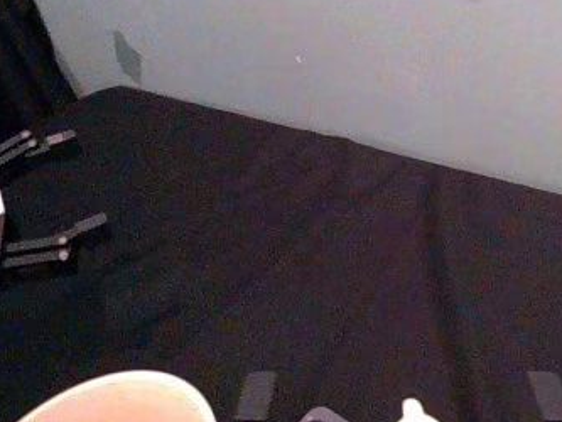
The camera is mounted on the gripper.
Estimate how far from the lens the surface at column 525, row 2 is.
Answer:
38.7 cm.
Going by depth from the camera, is the surface at column 324, row 51 the nearer one relative to the surface at column 235, row 137?
Answer:
Yes.
Out of the surface at column 80, row 291 and the surface at column 206, row 127, which is closer in?
Answer:
The surface at column 80, row 291.
I need to know if the surface at column 429, row 53 is closer than 80 cm to the camera.
Answer:
Yes.
Does the surface at column 205, row 291 fall at a range of less than 70 cm from the camera?
Answer:
Yes.
